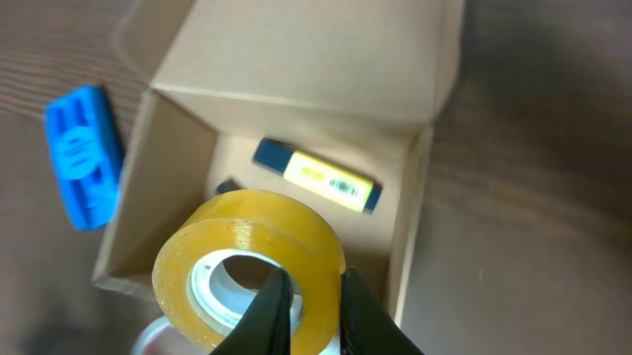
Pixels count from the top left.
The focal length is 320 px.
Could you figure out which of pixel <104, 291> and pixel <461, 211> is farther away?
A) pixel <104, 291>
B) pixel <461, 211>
A

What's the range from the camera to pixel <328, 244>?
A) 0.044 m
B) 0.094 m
B

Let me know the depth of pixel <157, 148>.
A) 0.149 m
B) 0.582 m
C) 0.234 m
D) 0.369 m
C

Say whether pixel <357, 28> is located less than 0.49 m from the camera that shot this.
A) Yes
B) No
A

